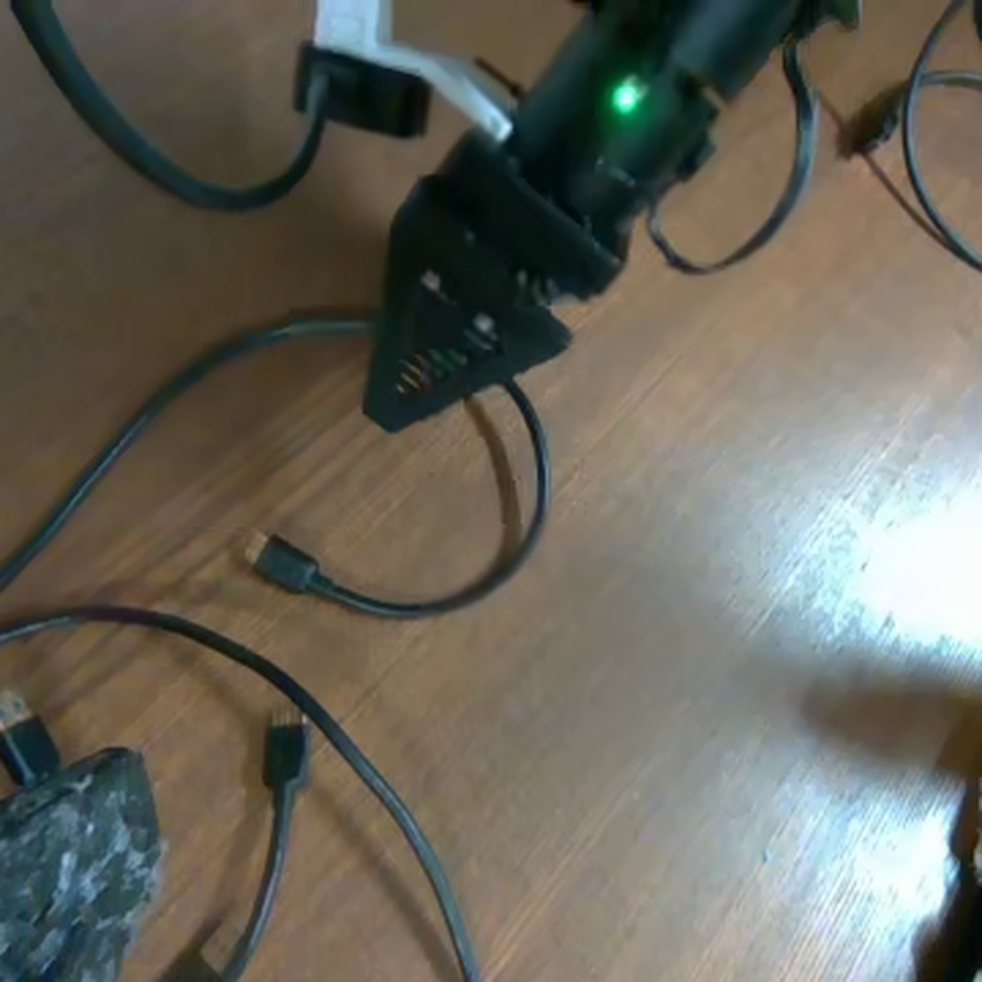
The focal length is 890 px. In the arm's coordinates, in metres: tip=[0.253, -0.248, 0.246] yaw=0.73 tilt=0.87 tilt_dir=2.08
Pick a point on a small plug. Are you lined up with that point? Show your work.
Small plug: pixel (23, 740)
Going straight down, the gripper lands at: (416, 837)
Offset right in the image ≈ -0.133 m
Offset up in the image ≈ 0.027 m
Image right, in the arm's axes = (cos(yaw), sin(yaw)) = (cos(0.73), sin(0.73)) = (0.745, 0.667)
Image up, in the arm's axes = (-sin(yaw), cos(yaw)) = (-0.667, 0.745)
Move = offset right × image right + offset up × image up = -0.133 × (0.745, 0.667) + 0.027 × (-0.667, 0.745) = (-0.117, -0.069) m
Target = tip + move = (0.253, -0.248) + (-0.117, -0.069) = (0.136, -0.317) m
Length of the move = √((-0.117)² + (-0.069)²) = 0.136 m
Lined up (within 0.02 m)? 0.136 ≥ 0.02, so no
